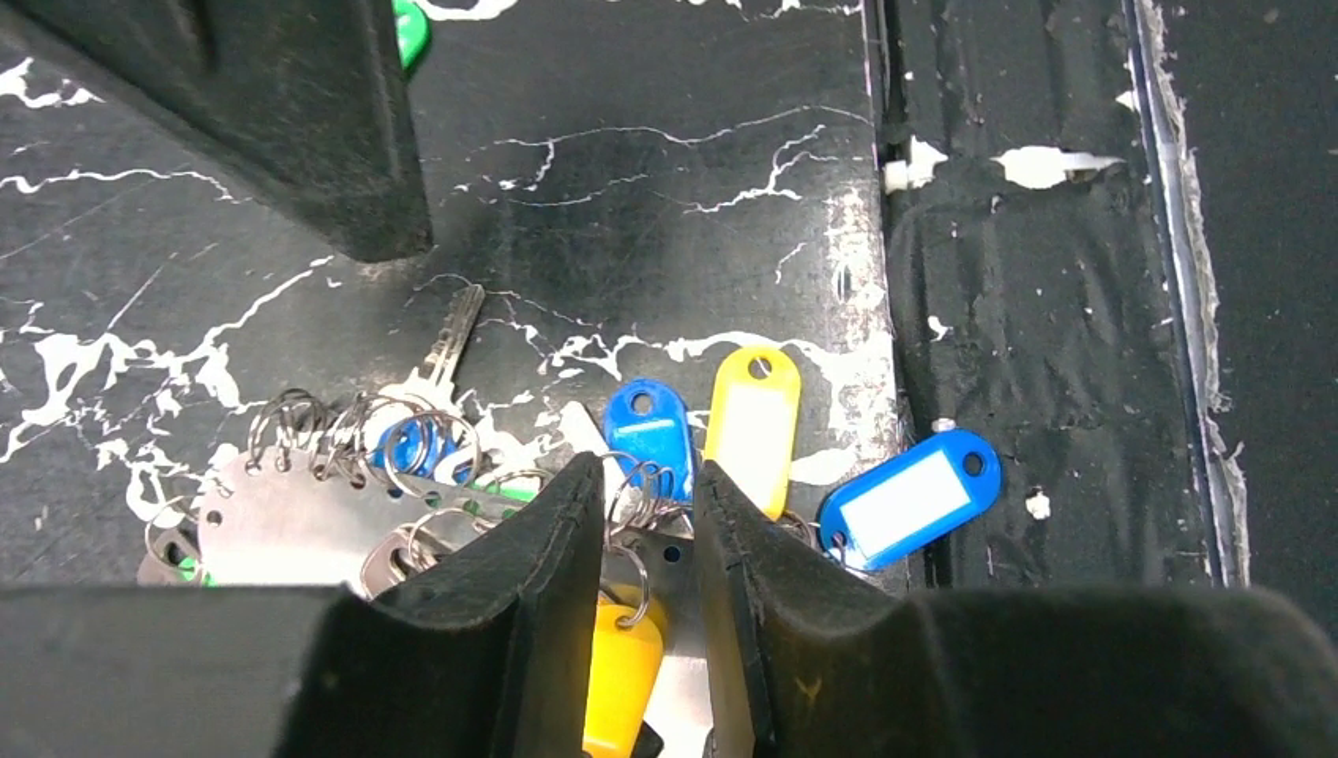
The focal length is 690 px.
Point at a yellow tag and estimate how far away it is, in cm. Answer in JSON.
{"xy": [754, 398], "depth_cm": 17.5}
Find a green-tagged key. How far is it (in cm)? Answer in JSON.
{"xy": [415, 32], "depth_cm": 20.5}
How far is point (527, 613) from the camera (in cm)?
6.6
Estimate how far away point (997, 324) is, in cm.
17.8
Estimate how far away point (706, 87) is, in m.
0.194
